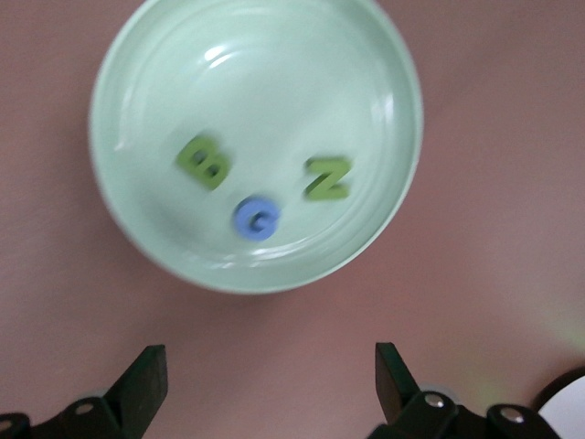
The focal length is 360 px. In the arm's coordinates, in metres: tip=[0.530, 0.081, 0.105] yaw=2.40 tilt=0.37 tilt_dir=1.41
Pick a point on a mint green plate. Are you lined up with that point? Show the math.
Mint green plate: at (291, 82)
Going straight down, the gripper lands at: (247, 247)
Gap right in the image ≈ 0.034 m
Gap up in the image ≈ 0.110 m
Image right, in the arm's axes = (cos(yaw), sin(yaw)) = (cos(2.40), sin(2.40)) = (-0.737, 0.675)
Image up, in the arm's axes = (-sin(yaw), cos(yaw)) = (-0.675, -0.737)
Move = gap right × image right + gap up × image up = 0.034 × (-0.737, 0.675) + 0.110 × (-0.675, -0.737) = (-0.099, -0.058) m
Target = tip + move = (0.530, 0.081) + (-0.099, -0.058) = (0.431, 0.023) m
Distance to move = √((-0.099)² + (-0.058)²) = 0.115 m
Lined up (within 0.02 m)? 0.115 ≥ 0.02, so no
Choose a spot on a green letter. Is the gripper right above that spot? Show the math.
Green letter: at (199, 159)
Going straight down, the gripper lands at: (247, 247)
Gap right in the image ≈ -0.027 m
Gap up in the image ≈ 0.065 m
Image right, in the arm's axes = (cos(yaw), sin(yaw)) = (cos(2.40), sin(2.40)) = (-0.737, 0.675)
Image up, in the arm's axes = (-sin(yaw), cos(yaw)) = (-0.675, -0.737)
Move = gap right × image right + gap up × image up = -0.027 × (-0.737, 0.675) + 0.065 × (-0.675, -0.737) = (-0.024, -0.066) m
Target = tip + move = (0.530, 0.081) + (-0.024, -0.066) = (0.506, 0.015) m
Distance to move = √((-0.024)² + (-0.066)²) = 0.070 m
Lined up (within 0.02 m)? 0.070 ≥ 0.02, so no
